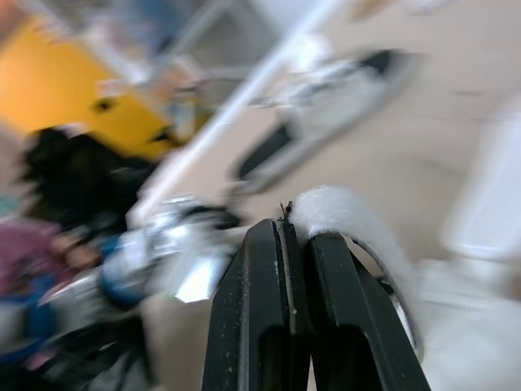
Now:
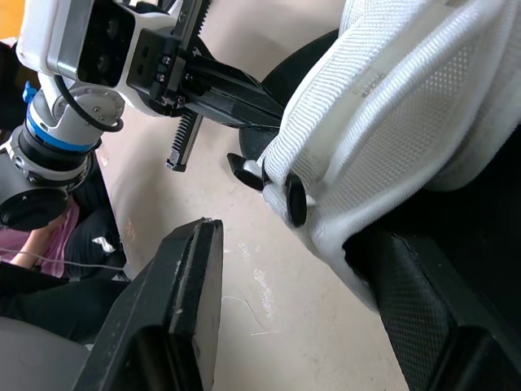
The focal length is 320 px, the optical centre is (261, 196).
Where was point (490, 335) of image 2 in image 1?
on the gripper
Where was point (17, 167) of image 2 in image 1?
[84, 305]
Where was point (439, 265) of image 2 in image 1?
on the gripper
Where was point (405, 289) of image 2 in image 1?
on the gripper
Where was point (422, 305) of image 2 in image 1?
on the gripper
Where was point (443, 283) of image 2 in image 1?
on the gripper
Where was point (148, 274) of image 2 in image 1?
on the gripper
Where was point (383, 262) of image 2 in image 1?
on the gripper
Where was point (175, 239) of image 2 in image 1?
on the gripper
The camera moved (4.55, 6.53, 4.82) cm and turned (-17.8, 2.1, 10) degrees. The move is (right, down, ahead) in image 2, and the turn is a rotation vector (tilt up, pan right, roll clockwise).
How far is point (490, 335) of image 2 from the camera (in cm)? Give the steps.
In image 1: it moves with the camera, so can't triangulate
Depth ~ 5.5 cm
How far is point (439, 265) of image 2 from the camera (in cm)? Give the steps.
In image 1: it moves with the camera, so can't triangulate
Depth ~ 6.6 cm
